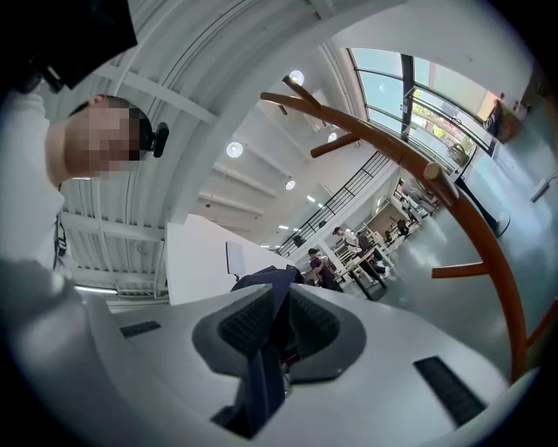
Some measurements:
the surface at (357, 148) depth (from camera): 5.3 m
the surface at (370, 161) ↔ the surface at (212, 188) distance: 7.1 m
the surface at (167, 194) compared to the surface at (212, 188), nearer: the surface at (167, 194)
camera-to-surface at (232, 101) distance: 1.0 m
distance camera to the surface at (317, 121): 4.1 m
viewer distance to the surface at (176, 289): 1.2 m
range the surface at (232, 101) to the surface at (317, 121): 4.3 m
